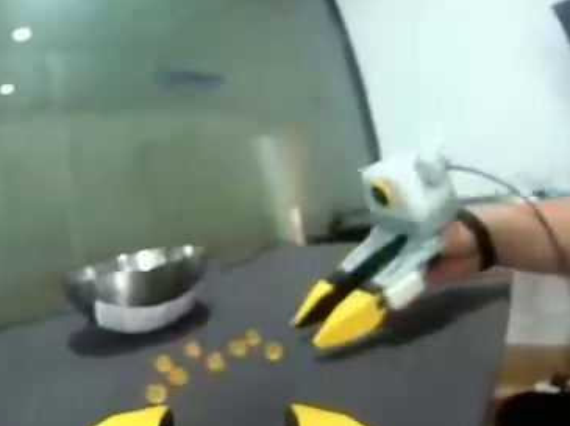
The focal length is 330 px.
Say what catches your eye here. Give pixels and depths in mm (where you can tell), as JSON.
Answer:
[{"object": "glass wall", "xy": [33, 138]}, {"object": "steel bowl", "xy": [138, 286], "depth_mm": 312}]

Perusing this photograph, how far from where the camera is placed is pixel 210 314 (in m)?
0.415

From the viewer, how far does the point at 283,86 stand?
116.7 cm

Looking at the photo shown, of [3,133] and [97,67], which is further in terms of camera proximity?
[97,67]

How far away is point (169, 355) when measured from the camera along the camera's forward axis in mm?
298

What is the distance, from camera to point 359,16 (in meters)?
1.475

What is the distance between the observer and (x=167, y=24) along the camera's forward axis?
2.731 feet

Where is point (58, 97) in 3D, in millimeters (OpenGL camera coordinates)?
(-502, 287, -597)

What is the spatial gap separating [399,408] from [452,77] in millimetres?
1498

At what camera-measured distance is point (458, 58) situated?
48.45 inches

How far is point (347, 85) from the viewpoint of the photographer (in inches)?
58.78

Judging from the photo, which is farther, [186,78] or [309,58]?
[309,58]

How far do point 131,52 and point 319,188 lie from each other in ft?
2.651

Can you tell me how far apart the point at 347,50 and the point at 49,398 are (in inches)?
69.60

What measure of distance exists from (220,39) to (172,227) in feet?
2.121

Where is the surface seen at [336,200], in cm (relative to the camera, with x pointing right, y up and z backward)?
(20.9, 5.2, -133.1)

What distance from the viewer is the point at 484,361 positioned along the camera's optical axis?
20.2 centimetres

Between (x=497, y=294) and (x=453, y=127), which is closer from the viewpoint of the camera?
(x=497, y=294)
